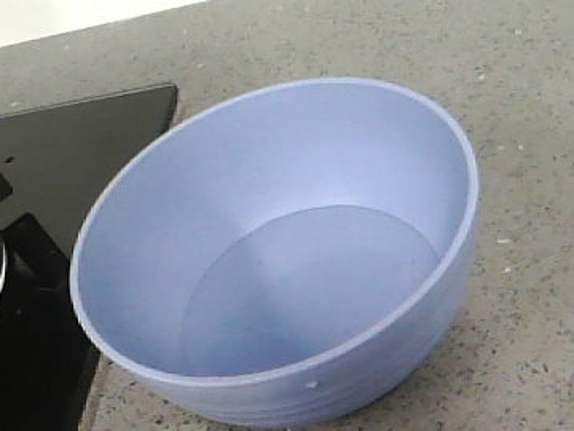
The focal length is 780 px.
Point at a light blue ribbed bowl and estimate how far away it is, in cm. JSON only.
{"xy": [273, 262], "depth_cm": 34.3}
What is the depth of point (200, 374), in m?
0.306
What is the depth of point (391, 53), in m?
0.450
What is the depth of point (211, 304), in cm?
33.3
